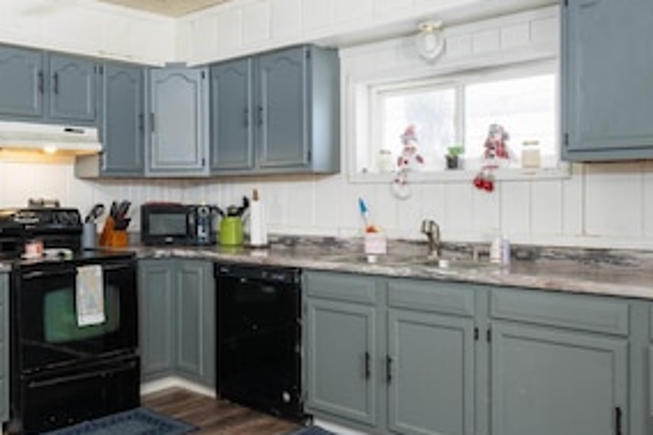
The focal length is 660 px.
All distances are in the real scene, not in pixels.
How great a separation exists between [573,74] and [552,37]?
0.48 m

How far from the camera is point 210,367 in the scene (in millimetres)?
3924

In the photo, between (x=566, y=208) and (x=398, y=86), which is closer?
(x=566, y=208)

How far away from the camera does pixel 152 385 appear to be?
4060 millimetres

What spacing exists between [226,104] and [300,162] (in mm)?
706

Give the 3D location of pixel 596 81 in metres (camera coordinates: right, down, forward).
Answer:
(1.05, -0.56, 3.03)

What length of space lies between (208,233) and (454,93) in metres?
1.82

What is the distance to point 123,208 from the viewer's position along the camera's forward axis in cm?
416

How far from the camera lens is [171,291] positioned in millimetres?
4018

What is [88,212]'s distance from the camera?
14.2 feet

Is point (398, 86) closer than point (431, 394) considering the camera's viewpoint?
No

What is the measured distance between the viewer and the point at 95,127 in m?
3.96

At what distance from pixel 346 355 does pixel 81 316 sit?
1383 millimetres

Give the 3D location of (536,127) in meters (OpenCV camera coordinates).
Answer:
(0.99, -0.46, 3.65)

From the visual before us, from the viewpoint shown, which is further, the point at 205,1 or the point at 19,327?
the point at 205,1

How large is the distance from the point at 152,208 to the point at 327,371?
167 centimetres

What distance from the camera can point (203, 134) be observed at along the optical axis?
432 centimetres

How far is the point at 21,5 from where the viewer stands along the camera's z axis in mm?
3493

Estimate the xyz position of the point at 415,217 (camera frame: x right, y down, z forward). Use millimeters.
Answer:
(445, -5, 3899)

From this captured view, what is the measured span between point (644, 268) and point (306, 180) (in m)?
1.87

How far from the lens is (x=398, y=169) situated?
3.96 m
